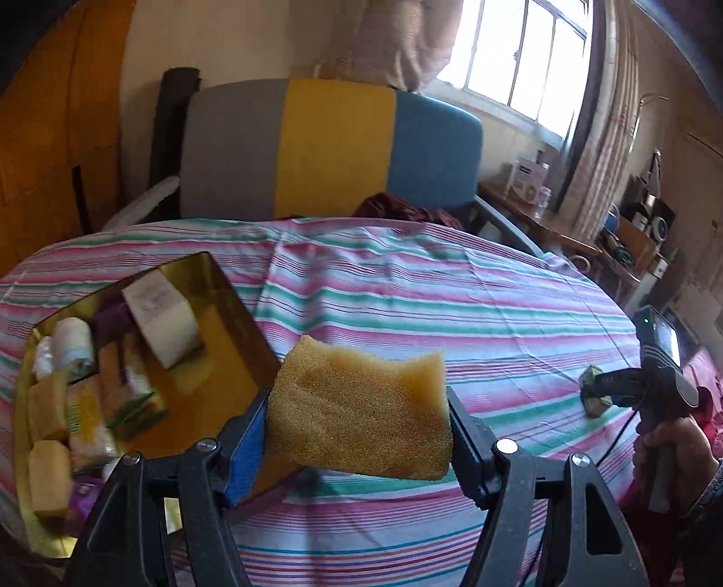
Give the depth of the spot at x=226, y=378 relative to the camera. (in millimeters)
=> approx. 228 mm
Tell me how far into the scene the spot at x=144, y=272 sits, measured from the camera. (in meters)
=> approx. 0.250 m
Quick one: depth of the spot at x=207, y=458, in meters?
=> approx. 0.063 m
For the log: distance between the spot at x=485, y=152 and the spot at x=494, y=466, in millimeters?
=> approx. 1485 mm
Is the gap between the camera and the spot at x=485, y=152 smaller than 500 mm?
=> nope
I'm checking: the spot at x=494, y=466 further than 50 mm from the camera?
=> yep
